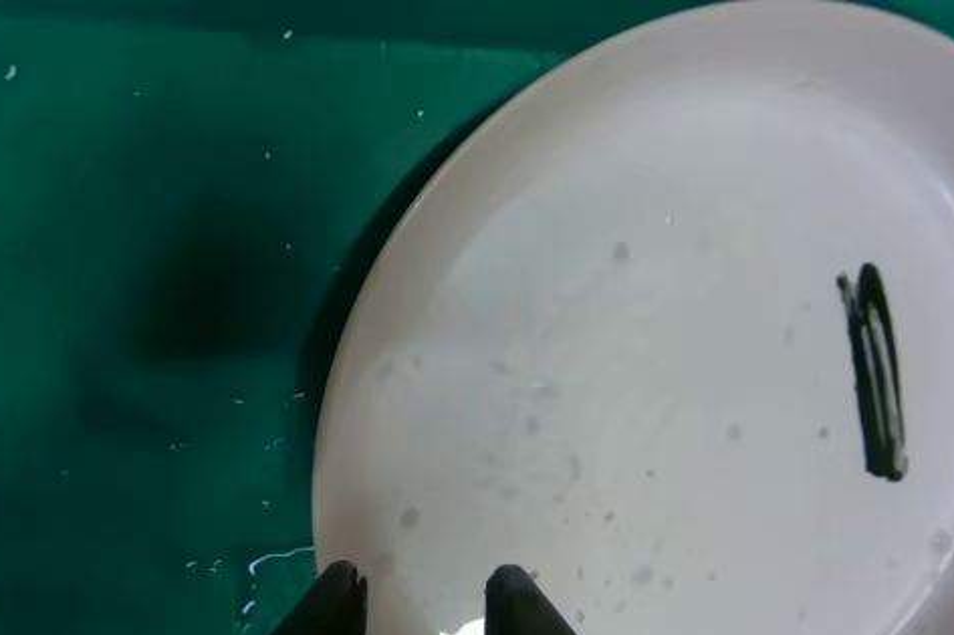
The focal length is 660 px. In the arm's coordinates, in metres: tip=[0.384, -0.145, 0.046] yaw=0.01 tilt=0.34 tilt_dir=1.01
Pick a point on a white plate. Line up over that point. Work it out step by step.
White plate: pixel (646, 404)
Where the gripper would land: (378, 482)
Error right in the image ≈ 0.063 m
Error up in the image ≈ 0.015 m
Image right, in the arm's axes = (cos(yaw), sin(yaw)) = (cos(0.01), sin(0.01)) = (1.000, 0.010)
Image up, in the arm's axes = (-sin(yaw), cos(yaw)) = (-0.010, 1.000)
Move = error right · image right + error up · image up = 0.063 · (1.000, 0.010) + 0.015 · (-0.010, 1.000) = (0.063, 0.016) m
New position = tip + move = (0.384, -0.145) + (0.063, 0.016) = (0.447, -0.129) m
Length of the move = √(0.063² + 0.016²) = 0.065 m
Lined up before the move (within 0.02 m)? 0.065 ≥ 0.02, so no
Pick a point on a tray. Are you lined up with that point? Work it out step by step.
Tray: pixel (626, 343)
Where the gripper would land: (378, 482)
Error right in the image ≈ 0.057 m
Error up in the image ≈ 0.029 m
Image right, in the arm's axes = (cos(yaw), sin(yaw)) = (cos(0.01), sin(0.01)) = (1.000, 0.010)
Image up, in the arm's axes = (-sin(yaw), cos(yaw)) = (-0.010, 1.000)
Move = error right · image right + error up · image up = 0.057 · (1.000, 0.010) + 0.029 · (-0.010, 1.000) = (0.057, 0.030) m
New position = tip + move = (0.384, -0.145) + (0.057, 0.030) = (0.441, -0.115) m
Length of the move = √(0.057² + 0.030²) = 0.064 m
Lined up (within 0.02 m)? 0.064 ≥ 0.02, so no
